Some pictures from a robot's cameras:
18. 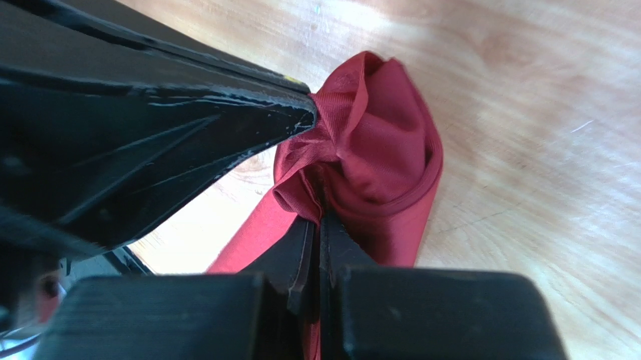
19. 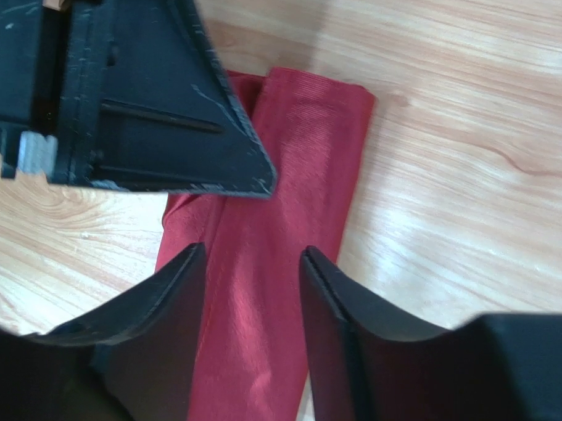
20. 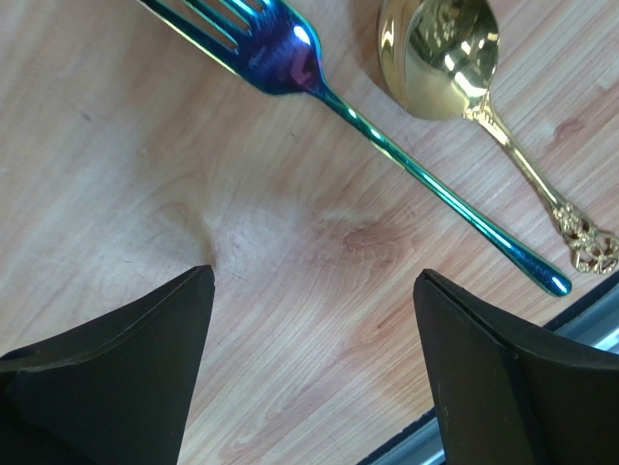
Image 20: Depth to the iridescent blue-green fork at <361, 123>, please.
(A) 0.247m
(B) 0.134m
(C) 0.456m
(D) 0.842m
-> (B)
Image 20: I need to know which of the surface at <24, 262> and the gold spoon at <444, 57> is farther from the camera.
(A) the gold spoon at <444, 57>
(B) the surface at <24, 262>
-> (B)
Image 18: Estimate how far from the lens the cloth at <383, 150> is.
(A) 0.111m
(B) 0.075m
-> (A)
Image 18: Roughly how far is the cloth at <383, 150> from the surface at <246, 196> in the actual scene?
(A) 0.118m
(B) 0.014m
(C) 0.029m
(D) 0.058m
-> (A)
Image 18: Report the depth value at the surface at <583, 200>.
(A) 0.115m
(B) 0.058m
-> (A)
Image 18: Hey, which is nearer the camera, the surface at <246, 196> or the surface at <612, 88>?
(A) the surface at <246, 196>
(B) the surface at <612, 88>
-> (B)
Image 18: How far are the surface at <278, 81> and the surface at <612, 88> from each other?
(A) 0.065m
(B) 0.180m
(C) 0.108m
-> (C)
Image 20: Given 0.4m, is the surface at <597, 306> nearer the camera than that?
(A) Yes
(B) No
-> (A)
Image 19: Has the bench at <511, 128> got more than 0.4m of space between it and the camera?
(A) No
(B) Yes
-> (A)
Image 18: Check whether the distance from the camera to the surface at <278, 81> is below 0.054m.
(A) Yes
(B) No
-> (B)
